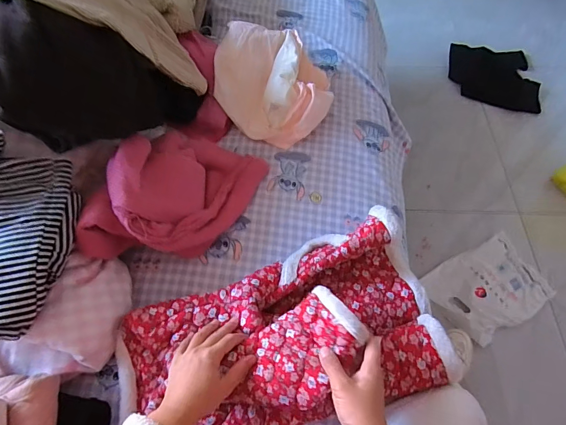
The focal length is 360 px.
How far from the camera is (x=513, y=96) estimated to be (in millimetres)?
1722

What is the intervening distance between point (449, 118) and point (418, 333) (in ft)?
4.665

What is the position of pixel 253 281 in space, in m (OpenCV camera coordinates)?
(-0.049, 0.112, 0.585)

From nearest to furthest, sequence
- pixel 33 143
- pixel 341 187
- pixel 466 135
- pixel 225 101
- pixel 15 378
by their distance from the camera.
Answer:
pixel 15 378, pixel 33 143, pixel 341 187, pixel 225 101, pixel 466 135

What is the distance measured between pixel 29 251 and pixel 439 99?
5.734ft

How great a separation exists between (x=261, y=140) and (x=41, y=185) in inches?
17.36

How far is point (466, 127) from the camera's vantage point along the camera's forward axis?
5.411 feet

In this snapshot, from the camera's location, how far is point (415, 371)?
526 mm

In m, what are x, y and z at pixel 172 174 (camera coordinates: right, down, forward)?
(-0.207, -0.071, 0.674)

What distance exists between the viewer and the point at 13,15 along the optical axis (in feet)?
1.814

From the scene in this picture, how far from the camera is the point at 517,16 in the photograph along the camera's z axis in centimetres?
218.1

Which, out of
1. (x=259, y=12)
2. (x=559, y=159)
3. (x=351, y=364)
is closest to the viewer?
(x=351, y=364)

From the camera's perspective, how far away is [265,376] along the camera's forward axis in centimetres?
47.9

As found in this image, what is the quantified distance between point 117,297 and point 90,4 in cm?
52.0

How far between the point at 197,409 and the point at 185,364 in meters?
0.060

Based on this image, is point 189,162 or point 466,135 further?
point 466,135

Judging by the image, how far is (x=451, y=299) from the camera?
1170 millimetres

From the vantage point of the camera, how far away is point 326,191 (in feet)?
2.486

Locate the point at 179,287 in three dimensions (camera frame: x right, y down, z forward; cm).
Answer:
(-19.4, 14.1, 67.1)

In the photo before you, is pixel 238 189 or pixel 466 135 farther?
pixel 466 135

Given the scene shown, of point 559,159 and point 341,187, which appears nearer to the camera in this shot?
point 341,187

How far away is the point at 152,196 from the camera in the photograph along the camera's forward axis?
630 mm

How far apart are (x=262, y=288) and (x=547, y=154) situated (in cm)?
234.3
